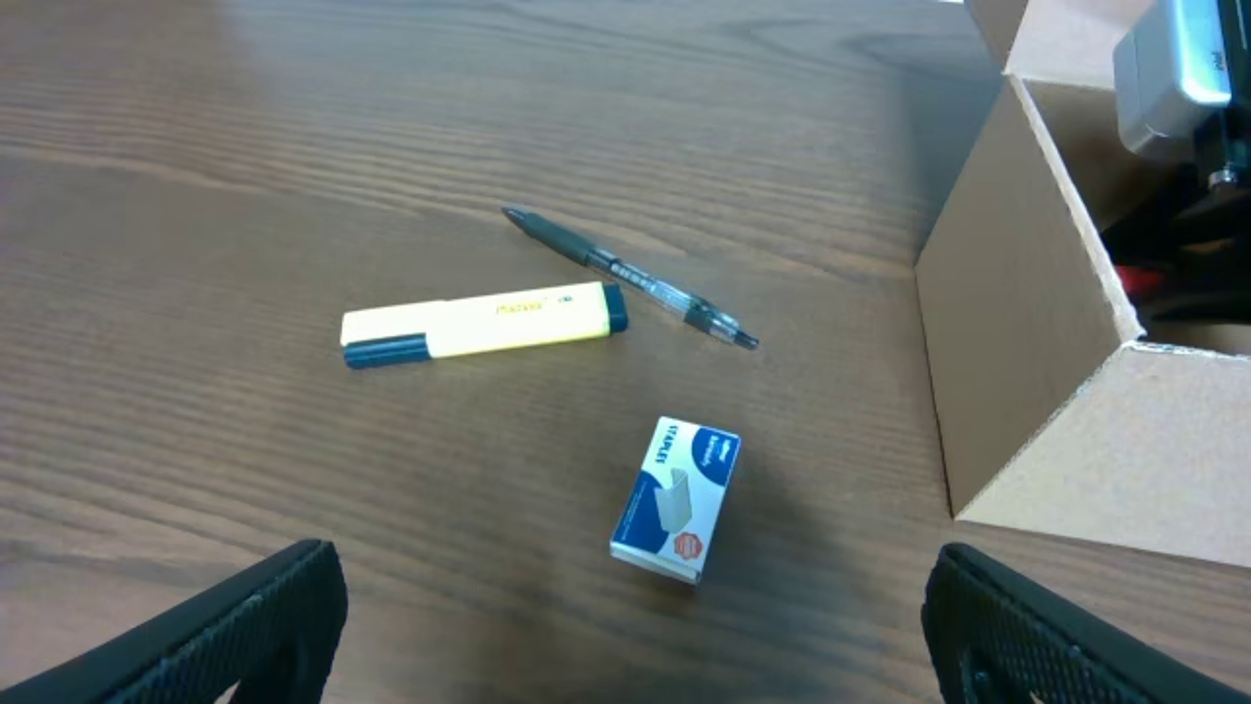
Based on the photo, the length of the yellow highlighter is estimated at 0.12 m.
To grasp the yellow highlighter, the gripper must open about 0.02 m.
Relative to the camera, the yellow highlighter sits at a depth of 0.26 m.
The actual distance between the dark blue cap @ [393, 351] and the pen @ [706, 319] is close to 0.13 m.
